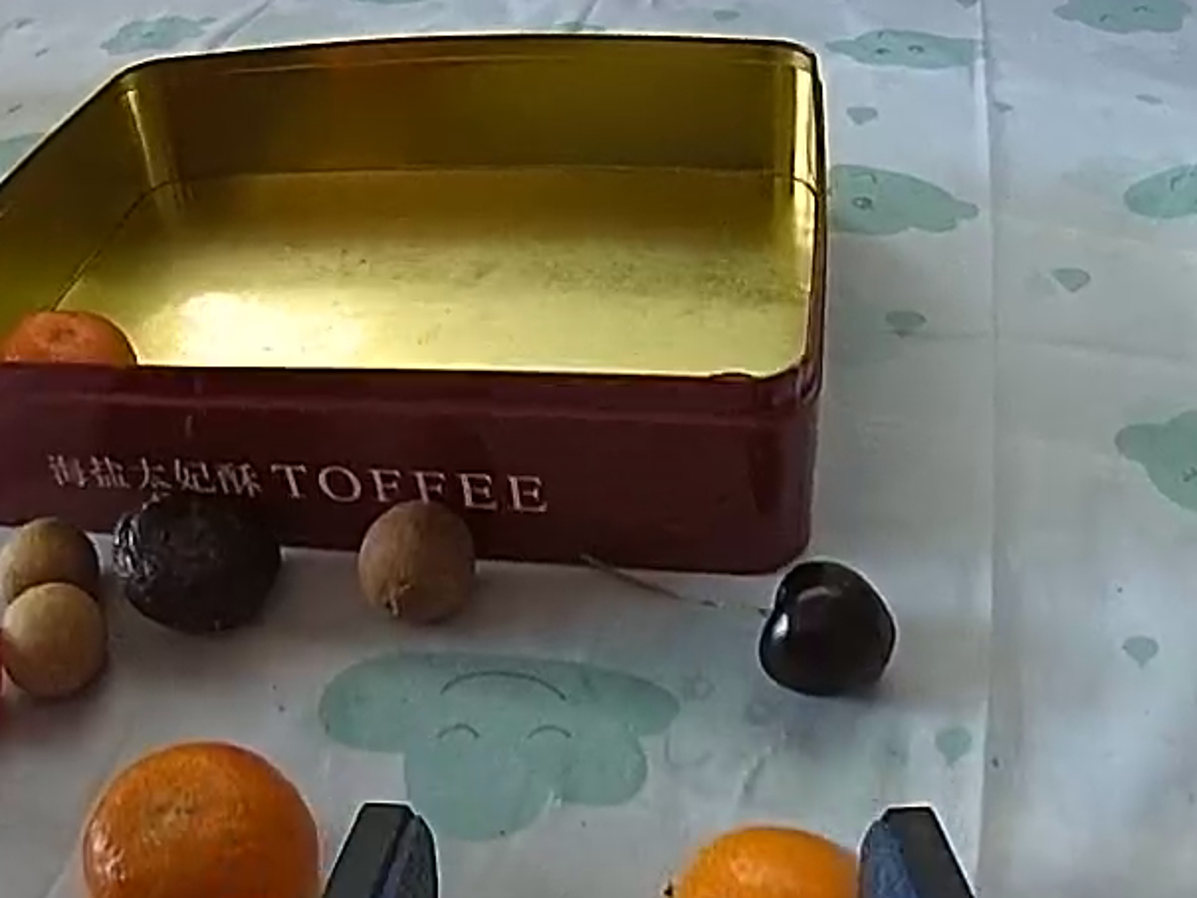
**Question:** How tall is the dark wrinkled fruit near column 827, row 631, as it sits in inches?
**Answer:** It's 0.8 inches tall.

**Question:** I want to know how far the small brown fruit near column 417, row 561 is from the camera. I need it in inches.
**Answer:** 9.6 inches.

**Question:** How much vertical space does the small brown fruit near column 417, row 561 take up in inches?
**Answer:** I'd say 0.8 inches.

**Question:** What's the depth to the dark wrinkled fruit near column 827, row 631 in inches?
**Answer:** Roughly 9.0 inches.

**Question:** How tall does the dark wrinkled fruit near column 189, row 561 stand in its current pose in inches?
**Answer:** I'd say 0.9 inches.

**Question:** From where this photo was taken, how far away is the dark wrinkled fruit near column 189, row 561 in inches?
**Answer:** 9.7 inches from the camera.

